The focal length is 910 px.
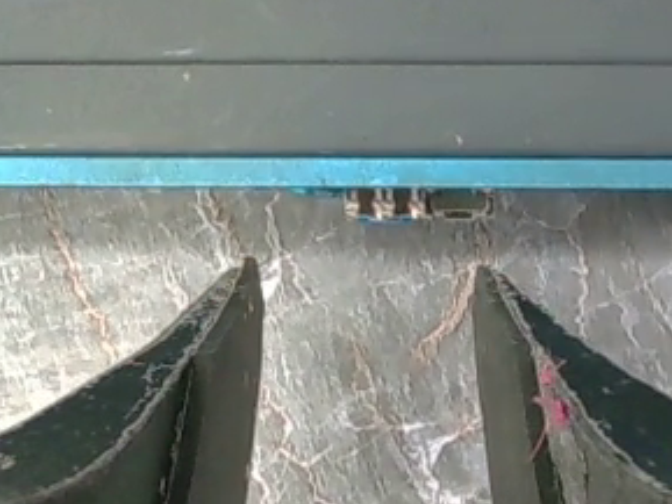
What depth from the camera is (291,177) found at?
15.2 centimetres

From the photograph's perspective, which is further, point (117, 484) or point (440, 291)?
point (440, 291)

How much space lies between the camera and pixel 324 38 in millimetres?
152

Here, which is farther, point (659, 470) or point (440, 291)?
point (440, 291)

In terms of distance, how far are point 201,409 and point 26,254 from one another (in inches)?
4.23

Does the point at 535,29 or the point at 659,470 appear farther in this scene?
the point at 535,29

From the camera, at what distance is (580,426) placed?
0.09 m

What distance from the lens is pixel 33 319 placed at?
19.8 cm

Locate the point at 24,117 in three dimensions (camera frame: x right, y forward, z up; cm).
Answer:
(-5.2, 15.4, 2.3)

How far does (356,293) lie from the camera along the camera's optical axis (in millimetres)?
194

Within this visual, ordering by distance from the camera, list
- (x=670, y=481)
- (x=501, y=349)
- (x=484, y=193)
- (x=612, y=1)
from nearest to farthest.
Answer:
(x=670, y=481)
(x=501, y=349)
(x=612, y=1)
(x=484, y=193)

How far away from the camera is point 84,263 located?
0.20 metres

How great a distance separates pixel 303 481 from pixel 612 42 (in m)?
0.11

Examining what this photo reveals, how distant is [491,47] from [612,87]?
0.84 inches

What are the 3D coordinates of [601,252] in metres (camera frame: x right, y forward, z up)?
(0.056, 0.191, 0.000)

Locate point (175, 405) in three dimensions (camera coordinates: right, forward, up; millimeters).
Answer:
(-17, 98, -16)

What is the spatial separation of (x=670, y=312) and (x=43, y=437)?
0.14 metres

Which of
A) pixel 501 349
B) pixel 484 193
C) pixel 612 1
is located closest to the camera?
pixel 501 349

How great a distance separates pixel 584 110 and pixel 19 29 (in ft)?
0.32

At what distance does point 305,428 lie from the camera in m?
0.19

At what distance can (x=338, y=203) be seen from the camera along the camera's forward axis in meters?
0.19

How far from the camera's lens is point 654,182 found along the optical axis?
0.15 meters

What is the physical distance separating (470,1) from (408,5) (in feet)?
0.04
